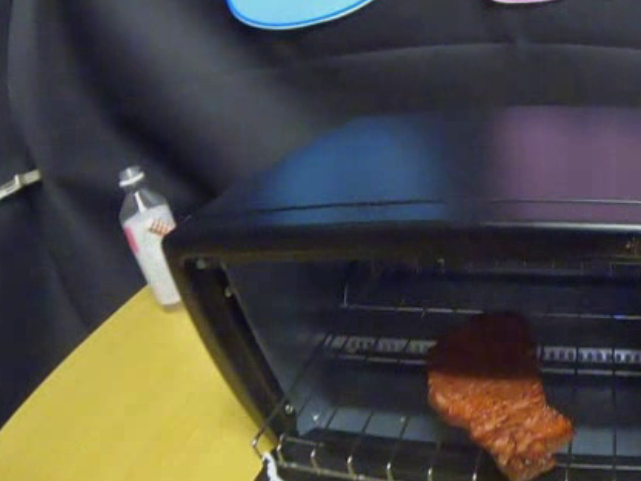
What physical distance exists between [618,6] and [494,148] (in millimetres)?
493

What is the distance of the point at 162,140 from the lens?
2.623 ft

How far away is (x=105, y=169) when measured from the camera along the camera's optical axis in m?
0.84

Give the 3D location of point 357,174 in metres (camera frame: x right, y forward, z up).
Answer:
(0.016, 0.241, 0.036)

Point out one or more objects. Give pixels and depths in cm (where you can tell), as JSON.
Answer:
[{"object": "toaster oven", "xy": [554, 320], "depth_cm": 30.3}, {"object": "wire rack", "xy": [432, 431]}, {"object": "light wooden table", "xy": [94, 475], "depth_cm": 35.8}]

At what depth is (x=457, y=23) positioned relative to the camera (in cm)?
61.0

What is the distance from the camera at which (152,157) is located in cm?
82.8

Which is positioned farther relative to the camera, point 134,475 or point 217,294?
point 134,475

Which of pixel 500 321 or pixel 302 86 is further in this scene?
pixel 302 86

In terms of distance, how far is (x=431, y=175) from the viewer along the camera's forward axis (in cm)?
21.2

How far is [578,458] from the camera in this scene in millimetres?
201

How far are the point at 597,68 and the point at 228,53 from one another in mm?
529

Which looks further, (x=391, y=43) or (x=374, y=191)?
(x=391, y=43)

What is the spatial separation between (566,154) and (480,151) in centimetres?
4.3

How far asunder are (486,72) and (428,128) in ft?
1.27

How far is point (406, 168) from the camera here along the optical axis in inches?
9.15

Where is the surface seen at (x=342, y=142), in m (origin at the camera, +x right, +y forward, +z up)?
(0.010, 0.318, 0.071)

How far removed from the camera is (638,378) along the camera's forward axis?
24.1cm
